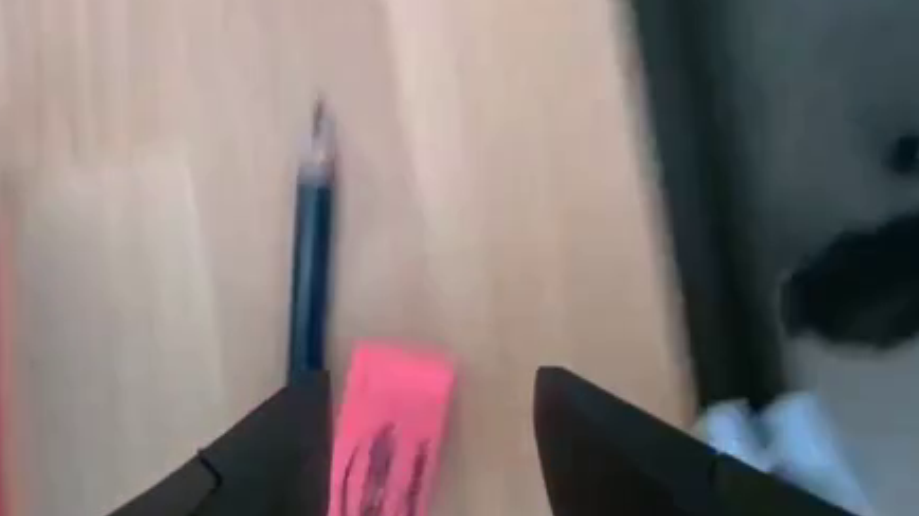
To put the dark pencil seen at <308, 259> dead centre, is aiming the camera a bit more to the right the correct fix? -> no
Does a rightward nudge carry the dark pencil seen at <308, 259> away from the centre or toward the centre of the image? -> toward the centre
